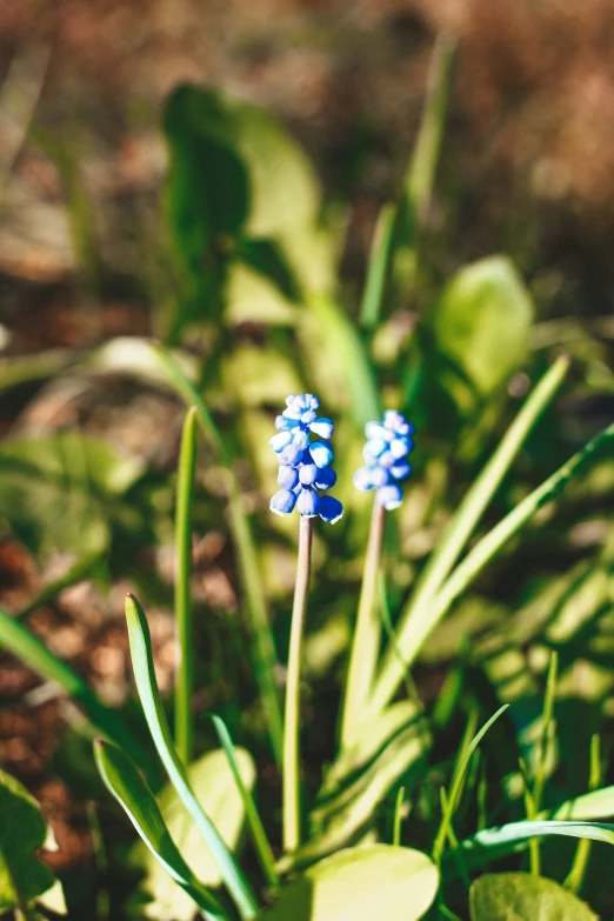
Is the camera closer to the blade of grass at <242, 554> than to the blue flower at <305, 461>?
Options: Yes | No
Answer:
No
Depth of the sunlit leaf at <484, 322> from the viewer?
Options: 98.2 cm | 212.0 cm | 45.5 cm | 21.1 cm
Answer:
45.5 cm
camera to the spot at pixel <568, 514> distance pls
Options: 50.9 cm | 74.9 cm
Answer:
50.9 cm
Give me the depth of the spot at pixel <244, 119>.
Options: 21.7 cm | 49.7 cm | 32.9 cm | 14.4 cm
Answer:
49.7 cm
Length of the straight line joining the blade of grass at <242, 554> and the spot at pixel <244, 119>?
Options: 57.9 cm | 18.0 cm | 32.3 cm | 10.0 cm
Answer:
18.0 cm
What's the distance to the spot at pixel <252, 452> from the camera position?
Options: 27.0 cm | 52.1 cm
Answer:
52.1 cm
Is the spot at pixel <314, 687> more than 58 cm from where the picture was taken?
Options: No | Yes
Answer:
No
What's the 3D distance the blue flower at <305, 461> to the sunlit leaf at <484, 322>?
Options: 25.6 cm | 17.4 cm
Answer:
17.4 cm
